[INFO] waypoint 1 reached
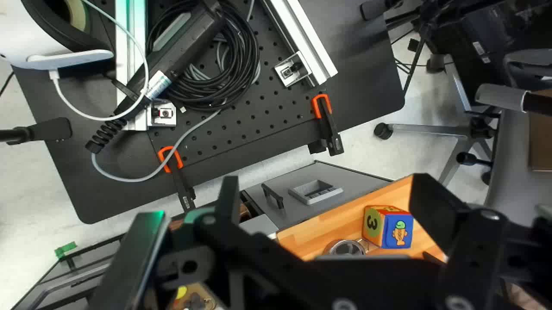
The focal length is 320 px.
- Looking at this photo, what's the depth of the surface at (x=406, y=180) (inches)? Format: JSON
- {"result_in": 30.2}
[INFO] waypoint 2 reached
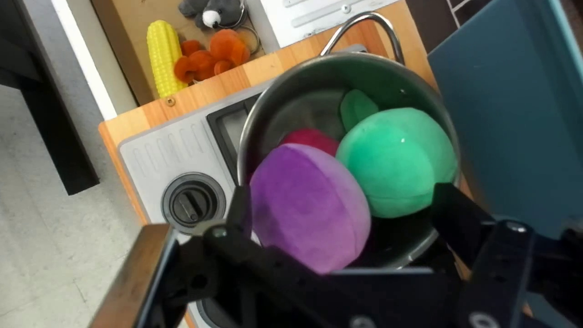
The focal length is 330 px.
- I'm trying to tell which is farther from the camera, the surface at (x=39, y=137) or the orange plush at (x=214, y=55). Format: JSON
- {"result": "surface at (x=39, y=137)"}
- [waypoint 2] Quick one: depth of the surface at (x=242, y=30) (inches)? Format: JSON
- {"result_in": 14.1}
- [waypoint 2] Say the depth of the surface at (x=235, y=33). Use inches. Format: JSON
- {"result_in": 12.9}
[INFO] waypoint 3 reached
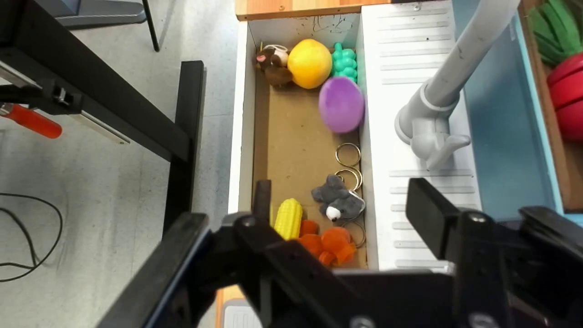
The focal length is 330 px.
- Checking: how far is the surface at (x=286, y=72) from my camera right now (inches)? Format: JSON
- {"result_in": 18.5}
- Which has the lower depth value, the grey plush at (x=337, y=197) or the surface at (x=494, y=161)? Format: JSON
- {"result": "surface at (x=494, y=161)"}
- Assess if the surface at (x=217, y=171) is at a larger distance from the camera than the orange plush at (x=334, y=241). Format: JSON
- {"result": true}
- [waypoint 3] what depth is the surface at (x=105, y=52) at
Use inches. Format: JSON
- {"result_in": 49.5}
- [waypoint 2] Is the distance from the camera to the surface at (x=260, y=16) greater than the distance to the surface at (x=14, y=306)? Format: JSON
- {"result": false}
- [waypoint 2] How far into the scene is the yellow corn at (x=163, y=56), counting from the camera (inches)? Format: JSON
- {"result_in": 13.2}
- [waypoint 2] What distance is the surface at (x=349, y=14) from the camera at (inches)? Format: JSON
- {"result_in": 11.6}
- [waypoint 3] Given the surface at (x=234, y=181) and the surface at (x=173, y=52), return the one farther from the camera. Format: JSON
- {"result": "surface at (x=173, y=52)"}
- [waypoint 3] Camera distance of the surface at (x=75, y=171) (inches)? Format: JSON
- {"result_in": 44.3}
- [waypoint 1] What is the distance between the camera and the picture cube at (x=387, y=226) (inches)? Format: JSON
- {"result_in": 26.1}
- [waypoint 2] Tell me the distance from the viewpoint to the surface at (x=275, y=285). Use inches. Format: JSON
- {"result_in": 3.2}
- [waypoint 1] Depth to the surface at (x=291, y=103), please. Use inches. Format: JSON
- {"result_in": 22.1}
